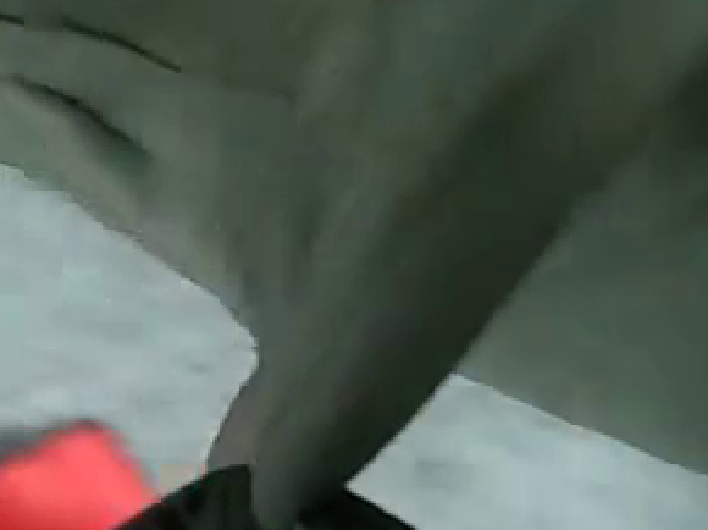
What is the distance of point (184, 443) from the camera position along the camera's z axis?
245 millimetres

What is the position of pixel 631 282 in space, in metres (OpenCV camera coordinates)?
(0.051, 0.003, 0.205)

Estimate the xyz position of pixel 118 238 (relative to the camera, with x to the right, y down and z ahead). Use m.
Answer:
(-0.051, -0.006, 0.237)

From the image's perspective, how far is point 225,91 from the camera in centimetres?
21.2

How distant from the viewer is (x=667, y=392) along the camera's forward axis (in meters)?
0.22

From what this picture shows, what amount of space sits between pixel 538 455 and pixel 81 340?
4.06 inches

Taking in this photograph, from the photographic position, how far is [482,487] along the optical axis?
0.779 ft

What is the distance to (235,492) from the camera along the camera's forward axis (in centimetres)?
12.8

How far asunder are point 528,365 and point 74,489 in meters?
0.10

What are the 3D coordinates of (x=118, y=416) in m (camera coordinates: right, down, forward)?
(-0.053, 0.034, 0.246)

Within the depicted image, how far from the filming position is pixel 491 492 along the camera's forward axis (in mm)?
237

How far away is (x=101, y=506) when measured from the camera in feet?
0.81

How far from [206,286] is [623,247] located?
3.32 inches

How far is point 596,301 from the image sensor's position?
0.678ft

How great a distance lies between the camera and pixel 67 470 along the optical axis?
0.802 ft

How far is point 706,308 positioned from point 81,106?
0.12 meters
